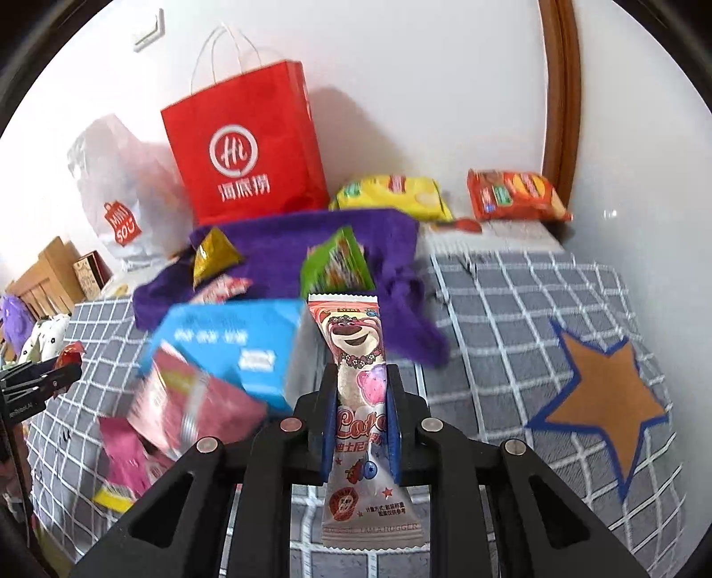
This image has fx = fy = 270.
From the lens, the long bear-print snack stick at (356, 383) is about 102mm away.
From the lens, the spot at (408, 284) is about 249mm away.
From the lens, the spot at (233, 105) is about 280mm away.
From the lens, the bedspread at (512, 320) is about 246mm away.
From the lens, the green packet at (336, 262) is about 262mm away.
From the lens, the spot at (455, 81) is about 348mm away.
